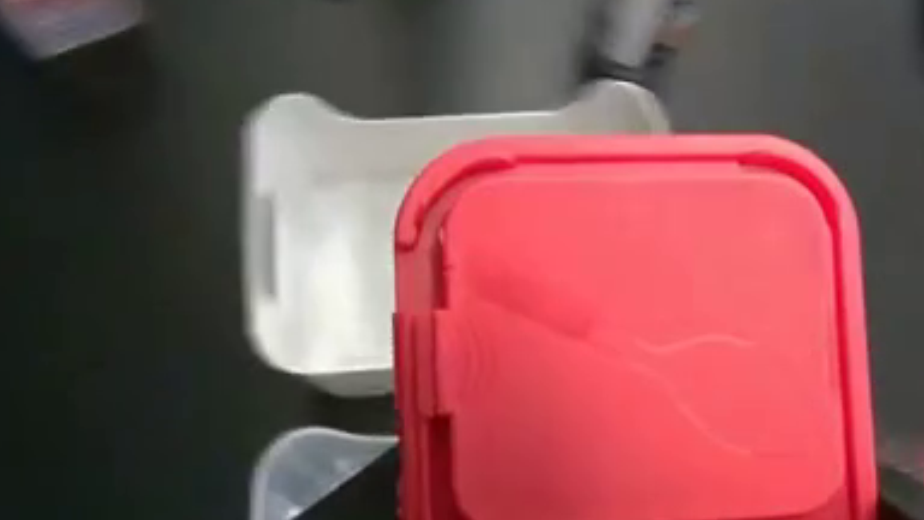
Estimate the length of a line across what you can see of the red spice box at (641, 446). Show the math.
Physical size ≈ 4.9 cm
Endpoints: (401, 454), (872, 440)
Size in pixels = sqrt((872 - 401)^2 + (454 - 440)^2) = 471 px
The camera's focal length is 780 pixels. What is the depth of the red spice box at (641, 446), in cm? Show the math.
Depth = focal length * physical size / size in pixels = 780 * 4.9 / 471 = 8.1 cm
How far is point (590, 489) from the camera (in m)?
0.075
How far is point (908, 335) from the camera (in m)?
0.459
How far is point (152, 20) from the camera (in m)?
0.464
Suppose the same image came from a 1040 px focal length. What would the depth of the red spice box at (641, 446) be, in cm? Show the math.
Depth = focal length * physical size / size in pixels = 1040 * 4.9 / 471 = 10.8 cm
